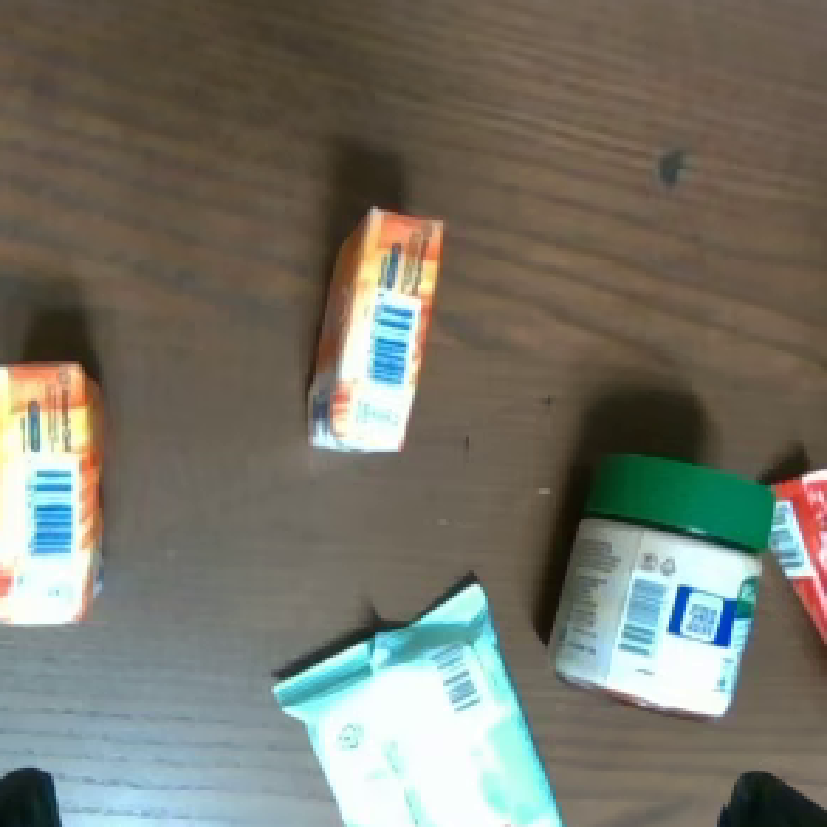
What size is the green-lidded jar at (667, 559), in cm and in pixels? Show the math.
Real size ≈ 8.2 cm
Opposite edges: (637, 702), (688, 464)
Apparent size = √((688 − 637)² + (702 − 464)²) = 243 px
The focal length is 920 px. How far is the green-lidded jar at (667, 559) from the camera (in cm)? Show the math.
Depth = focal length × real size / apparent size = 920 × 8.2 / 243 = 31.0 cm
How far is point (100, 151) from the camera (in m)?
0.31
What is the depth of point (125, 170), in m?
0.31
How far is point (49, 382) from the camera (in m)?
0.26
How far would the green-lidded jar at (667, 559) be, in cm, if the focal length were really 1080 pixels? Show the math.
Depth = focal length × real size / apparent size = 1080 × 8.2 / 243 = 36.4 cm
